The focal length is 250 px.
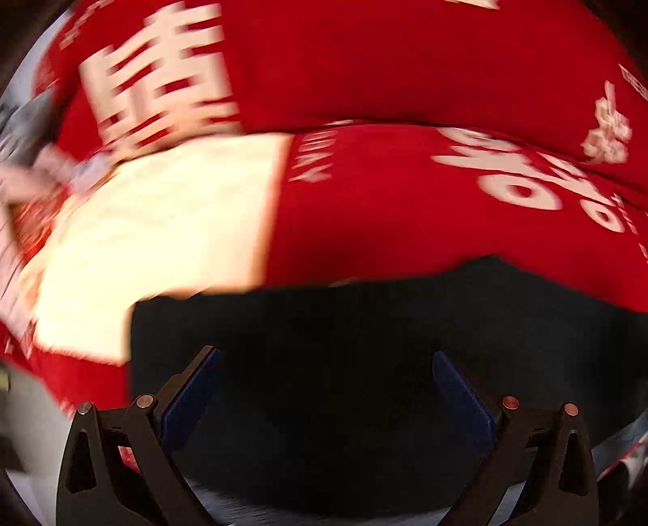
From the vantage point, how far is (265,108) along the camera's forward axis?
30.1 cm

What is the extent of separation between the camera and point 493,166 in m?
0.238

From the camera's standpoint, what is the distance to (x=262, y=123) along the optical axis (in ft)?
1.050

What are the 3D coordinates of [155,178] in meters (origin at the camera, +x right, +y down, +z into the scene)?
(-0.264, -0.151, 0.299)

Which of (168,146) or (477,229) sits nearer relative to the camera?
(477,229)

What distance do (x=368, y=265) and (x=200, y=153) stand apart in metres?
0.318

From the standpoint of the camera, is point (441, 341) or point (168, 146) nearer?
point (441, 341)

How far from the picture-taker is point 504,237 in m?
0.184

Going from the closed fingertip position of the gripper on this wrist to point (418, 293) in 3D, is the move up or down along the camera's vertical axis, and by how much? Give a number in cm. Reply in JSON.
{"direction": "up", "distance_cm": 2.4}

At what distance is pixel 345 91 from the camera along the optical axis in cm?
26.7

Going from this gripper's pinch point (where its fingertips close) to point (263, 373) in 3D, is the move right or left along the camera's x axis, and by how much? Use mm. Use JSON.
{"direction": "left", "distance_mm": 38}

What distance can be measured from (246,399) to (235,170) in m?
0.265

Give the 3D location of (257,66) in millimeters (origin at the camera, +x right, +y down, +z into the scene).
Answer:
(-96, -297, 250)

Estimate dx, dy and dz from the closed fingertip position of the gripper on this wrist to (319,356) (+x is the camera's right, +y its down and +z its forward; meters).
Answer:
(-0.003, 0.012, 0.012)

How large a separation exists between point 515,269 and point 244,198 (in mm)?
263

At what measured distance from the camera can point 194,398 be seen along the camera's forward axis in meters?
0.079

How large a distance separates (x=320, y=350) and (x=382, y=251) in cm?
9.4

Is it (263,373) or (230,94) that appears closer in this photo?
(263,373)

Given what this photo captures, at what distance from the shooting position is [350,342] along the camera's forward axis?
0.143 meters

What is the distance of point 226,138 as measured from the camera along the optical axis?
332mm

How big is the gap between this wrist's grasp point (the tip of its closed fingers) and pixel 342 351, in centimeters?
1.7

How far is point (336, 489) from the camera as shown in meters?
0.104

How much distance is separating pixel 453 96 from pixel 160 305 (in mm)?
409

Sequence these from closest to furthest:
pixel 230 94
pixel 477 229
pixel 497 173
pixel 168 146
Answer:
pixel 477 229 → pixel 497 173 → pixel 230 94 → pixel 168 146

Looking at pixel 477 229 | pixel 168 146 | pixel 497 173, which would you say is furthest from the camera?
pixel 168 146

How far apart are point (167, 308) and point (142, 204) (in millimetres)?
210

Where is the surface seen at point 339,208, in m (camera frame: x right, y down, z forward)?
(0.013, -0.063, 0.226)
